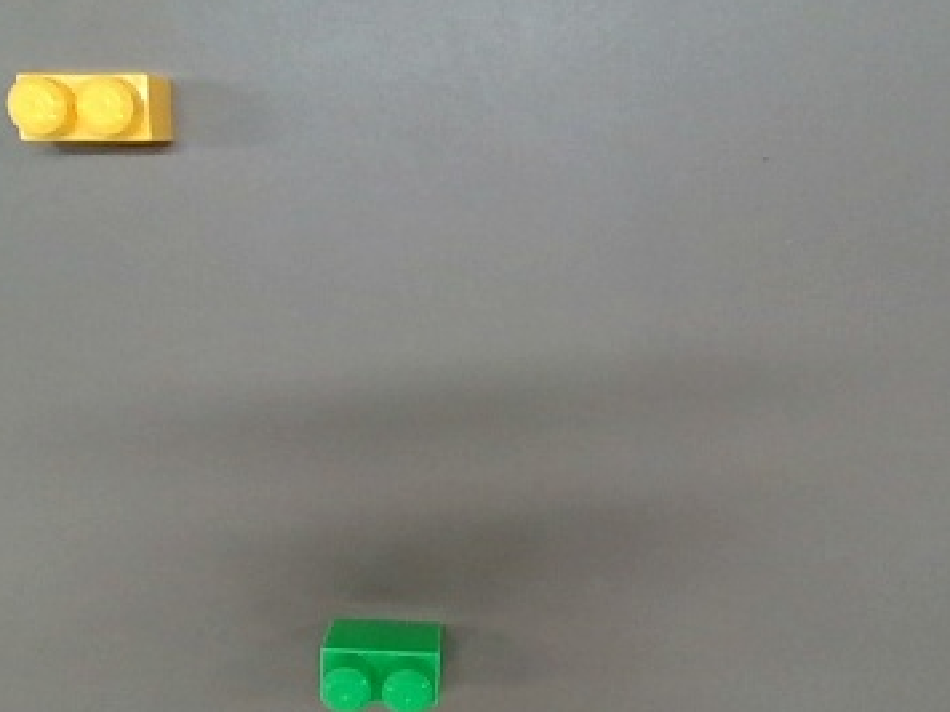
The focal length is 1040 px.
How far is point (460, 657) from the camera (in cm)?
58.2
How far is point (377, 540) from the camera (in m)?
0.566
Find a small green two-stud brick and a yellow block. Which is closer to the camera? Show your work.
Small green two-stud brick: at (388, 662), depth ~ 53.7 cm
Yellow block: at (54, 105), depth ~ 47.0 cm
Comparison: 47.0 < 53.7
Answer: yellow block
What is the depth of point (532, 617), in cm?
57.6
